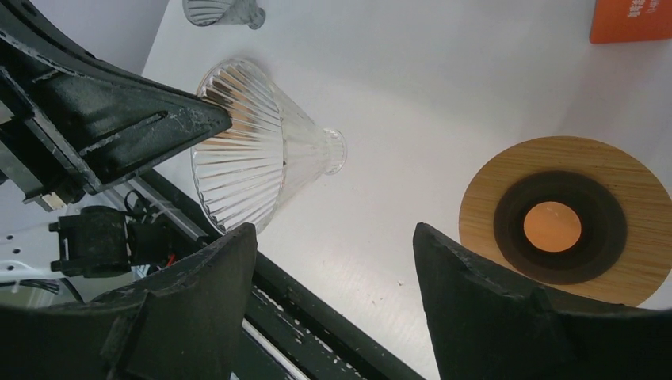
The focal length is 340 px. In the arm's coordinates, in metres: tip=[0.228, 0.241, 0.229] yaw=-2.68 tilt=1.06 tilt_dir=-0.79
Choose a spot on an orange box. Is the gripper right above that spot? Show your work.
Orange box: at (628, 20)
Spot straight below the gripper: (444, 223)
Offset right in the image: about 0.147 m
Offset up in the image: about 0.155 m
Image right, in the arm's axes = (cos(yaw), sin(yaw)) = (cos(-2.68), sin(-2.68)) = (-0.895, -0.445)
Image up, in the arm's axes = (-sin(yaw), cos(yaw)) = (0.445, -0.895)
Move = offset right * image right + offset up * image up = 0.147 * (-0.895, -0.445) + 0.155 * (0.445, -0.895) = (-0.063, -0.204) m
Goal = tip + move = (0.228, 0.241) + (-0.063, -0.204) = (0.165, 0.037) m
Length of the move = sqrt((-0.063)^2 + (-0.204)^2) = 0.214 m
Lined up (within 0.02 m)? 0.214 >= 0.02, so no
